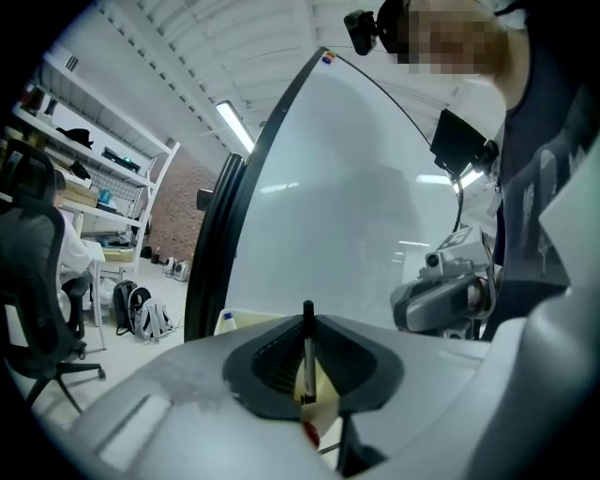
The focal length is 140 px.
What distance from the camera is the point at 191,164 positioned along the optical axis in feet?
9.958

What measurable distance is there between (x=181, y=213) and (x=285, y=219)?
13.732 ft

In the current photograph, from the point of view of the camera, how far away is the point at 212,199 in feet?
0.420

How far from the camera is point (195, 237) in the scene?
109.30 inches

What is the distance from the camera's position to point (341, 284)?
20.7 cm

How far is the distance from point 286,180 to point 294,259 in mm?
105

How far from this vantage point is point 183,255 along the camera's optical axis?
274.2 cm

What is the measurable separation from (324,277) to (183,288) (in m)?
3.053

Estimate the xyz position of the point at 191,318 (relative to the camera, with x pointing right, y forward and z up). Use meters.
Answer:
(-0.118, 0.115, -0.079)

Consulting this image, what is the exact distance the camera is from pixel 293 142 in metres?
0.183

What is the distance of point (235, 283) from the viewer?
0.484ft

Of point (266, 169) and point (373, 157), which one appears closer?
point (266, 169)

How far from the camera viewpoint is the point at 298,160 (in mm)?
186

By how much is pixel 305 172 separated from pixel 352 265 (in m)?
0.159

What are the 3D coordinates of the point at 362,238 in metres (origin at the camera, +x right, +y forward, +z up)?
(0.097, 0.227, 0.008)

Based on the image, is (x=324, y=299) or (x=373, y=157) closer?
(x=324, y=299)

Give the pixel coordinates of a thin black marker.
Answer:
[307, 350]

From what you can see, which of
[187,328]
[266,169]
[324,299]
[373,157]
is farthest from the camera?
[373,157]
